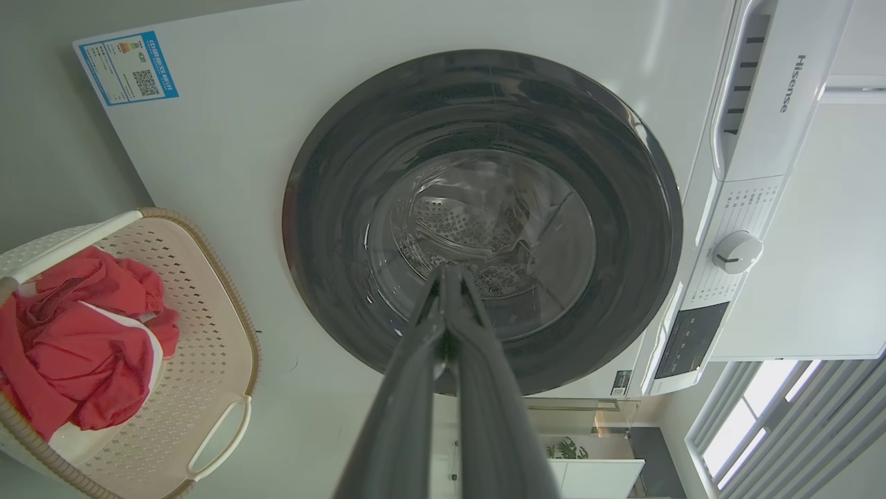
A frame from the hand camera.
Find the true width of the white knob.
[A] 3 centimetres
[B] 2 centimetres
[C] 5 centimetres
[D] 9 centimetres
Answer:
C
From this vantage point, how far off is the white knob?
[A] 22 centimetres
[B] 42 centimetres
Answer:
B
